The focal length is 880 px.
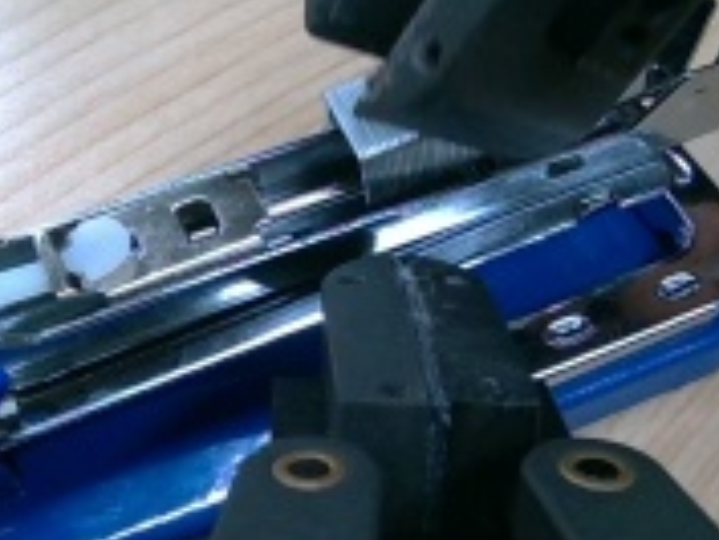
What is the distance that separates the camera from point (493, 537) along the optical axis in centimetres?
6.3

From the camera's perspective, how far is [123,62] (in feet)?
0.531

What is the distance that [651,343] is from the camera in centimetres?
11.7

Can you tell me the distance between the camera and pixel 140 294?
0.095m

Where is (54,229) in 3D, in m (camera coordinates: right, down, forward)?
(-0.034, -0.004, 0.096)

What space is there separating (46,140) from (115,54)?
24 millimetres

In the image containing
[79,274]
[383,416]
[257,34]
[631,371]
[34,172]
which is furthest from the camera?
[257,34]

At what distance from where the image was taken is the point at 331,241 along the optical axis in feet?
0.338

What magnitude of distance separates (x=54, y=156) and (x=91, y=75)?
21 mm

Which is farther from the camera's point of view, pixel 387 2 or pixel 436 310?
pixel 387 2

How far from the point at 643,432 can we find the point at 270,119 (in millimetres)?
80

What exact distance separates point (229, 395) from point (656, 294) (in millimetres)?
58

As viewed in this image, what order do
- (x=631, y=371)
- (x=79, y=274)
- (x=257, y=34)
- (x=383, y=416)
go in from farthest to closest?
(x=257, y=34), (x=631, y=371), (x=79, y=274), (x=383, y=416)

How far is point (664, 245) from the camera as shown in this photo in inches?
4.99

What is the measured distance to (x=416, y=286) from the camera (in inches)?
3.18

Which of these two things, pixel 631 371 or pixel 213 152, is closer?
pixel 631 371

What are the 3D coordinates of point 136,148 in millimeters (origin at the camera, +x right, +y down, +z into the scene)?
(-38, -21, 149)

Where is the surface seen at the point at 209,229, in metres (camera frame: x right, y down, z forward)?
(-0.018, -0.005, 0.102)

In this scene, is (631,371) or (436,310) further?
(631,371)

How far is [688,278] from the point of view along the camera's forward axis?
0.121m

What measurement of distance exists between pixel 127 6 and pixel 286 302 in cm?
9.4

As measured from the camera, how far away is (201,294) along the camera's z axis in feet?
0.323

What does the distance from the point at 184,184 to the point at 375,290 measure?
0.033 m
